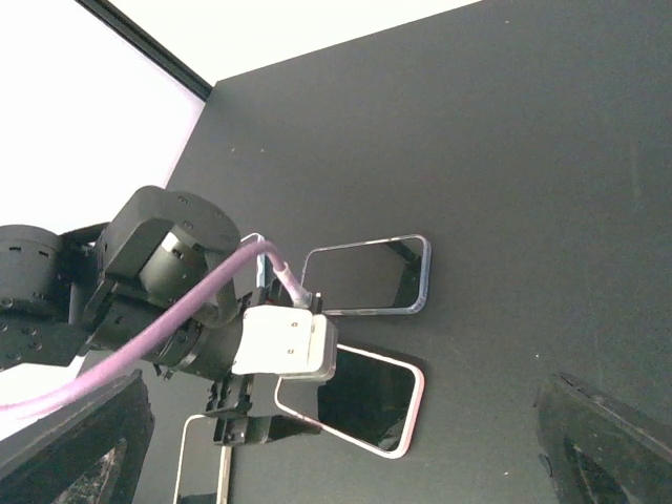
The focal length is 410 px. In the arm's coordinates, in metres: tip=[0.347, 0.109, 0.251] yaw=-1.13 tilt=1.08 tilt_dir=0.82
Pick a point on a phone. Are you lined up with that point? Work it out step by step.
Phone: at (368, 404)
Going straight down, the gripper lands at: (552, 451)
Gap right in the picture ≈ -0.141 m
Gap up in the picture ≈ 0.042 m
Picture right, in the arm's axes = (cos(yaw), sin(yaw)) = (cos(-1.13), sin(-1.13)) = (0.427, -0.904)
Picture up, in the arm's axes = (-sin(yaw), cos(yaw)) = (0.904, 0.427)
Move = gap right × picture right + gap up × picture up = -0.141 × (0.427, -0.904) + 0.042 × (0.904, 0.427) = (-0.022, 0.145) m
Goal = tip + move = (0.347, 0.109) + (-0.022, 0.145) = (0.325, 0.254) m
Distance to move = √((-0.022)² + 0.145²) = 0.147 m
Lined up (within 0.02 m)? 0.147 ≥ 0.02, so no
